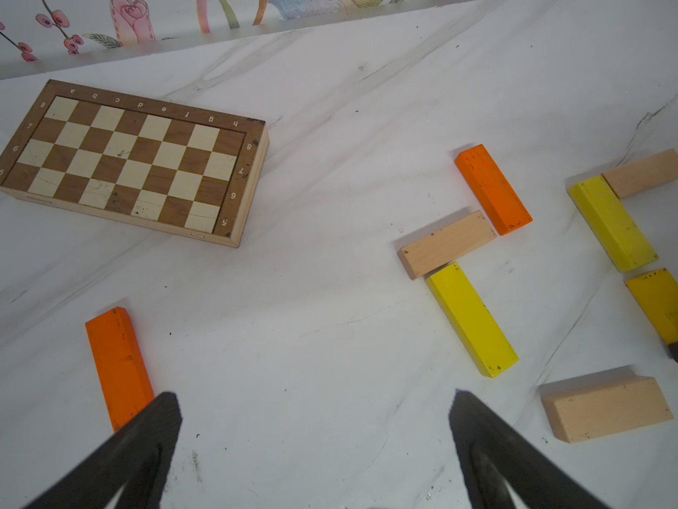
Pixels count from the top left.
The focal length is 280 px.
**How far does the orange block located at <118, 361> lie from the point of view of this shot?**
From the lens, the orange block located at <118, 361> is about 22.1 cm away.

**Farther one, the point at <181, 348> or the point at <515, 233>?**
When the point at <181, 348> and the point at <515, 233> are compared by camera distance, the farther is the point at <515, 233>.

**Distance of the point at <437, 242> from the lens?**
The distance from the camera to the point at <437, 242> is 27.3 cm.

